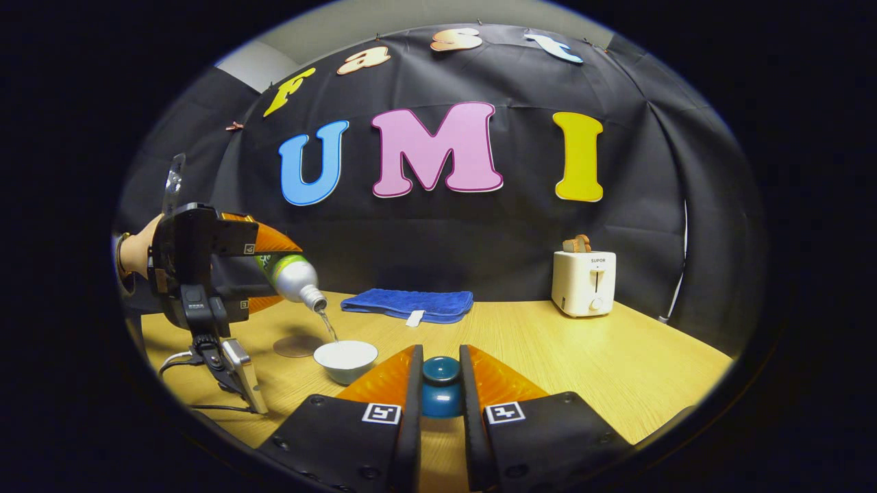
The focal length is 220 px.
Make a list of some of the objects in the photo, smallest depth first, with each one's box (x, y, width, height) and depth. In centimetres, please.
- white bowl: [313, 340, 65, 45], 19.4 cm
- brown round coaster: [273, 334, 52, 23], 27.9 cm
- white toaster: [552, 251, 64, 66], 36.0 cm
- yellow letter I: [553, 112, 50, 89], 45.0 cm
- pink letter M: [372, 102, 131, 96], 48.9 cm
- blue towel: [341, 288, 132, 35], 49.3 cm
- blue letter U: [278, 121, 71, 85], 61.1 cm

